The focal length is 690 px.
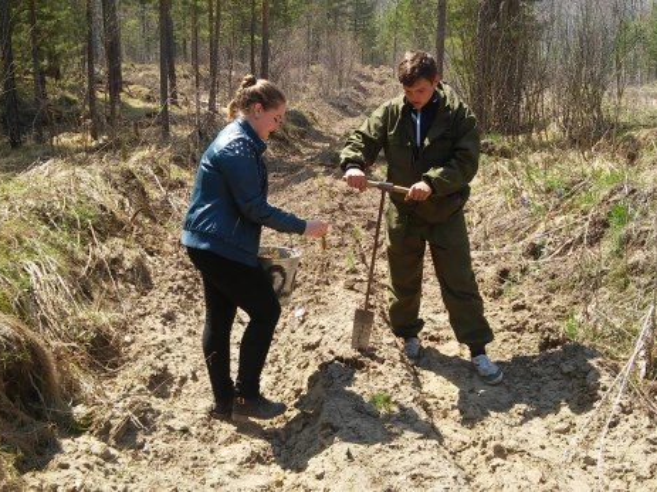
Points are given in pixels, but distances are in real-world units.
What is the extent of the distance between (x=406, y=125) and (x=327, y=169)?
7251 mm

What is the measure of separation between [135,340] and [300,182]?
610 cm

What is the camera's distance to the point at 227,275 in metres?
3.36

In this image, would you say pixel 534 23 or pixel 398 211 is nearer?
pixel 398 211

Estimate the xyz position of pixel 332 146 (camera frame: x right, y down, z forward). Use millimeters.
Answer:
(97, -2224, 15462)

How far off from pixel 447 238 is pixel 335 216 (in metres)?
4.01

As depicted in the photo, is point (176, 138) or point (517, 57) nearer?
point (517, 57)

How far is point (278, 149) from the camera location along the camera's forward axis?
1476 centimetres

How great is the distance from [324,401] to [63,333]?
1647mm

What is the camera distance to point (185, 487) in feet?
10.4

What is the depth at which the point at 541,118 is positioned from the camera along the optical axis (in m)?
9.32

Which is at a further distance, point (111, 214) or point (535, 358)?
point (111, 214)

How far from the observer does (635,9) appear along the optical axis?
7646 mm

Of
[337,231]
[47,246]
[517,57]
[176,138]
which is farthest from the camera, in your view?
[176,138]

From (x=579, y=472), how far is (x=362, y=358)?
140 cm

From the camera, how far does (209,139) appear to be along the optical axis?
12510 mm

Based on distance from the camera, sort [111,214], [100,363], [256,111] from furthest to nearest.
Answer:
[111,214], [100,363], [256,111]

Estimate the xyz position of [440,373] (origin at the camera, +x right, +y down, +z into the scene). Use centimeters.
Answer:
(70, 79, 427)

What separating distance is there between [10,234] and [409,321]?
279 centimetres

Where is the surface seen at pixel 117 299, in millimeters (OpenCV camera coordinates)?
(-1525, 389, 5019)

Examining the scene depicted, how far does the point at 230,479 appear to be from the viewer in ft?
10.6

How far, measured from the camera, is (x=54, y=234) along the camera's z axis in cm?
521

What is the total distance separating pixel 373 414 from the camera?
11.8 feet
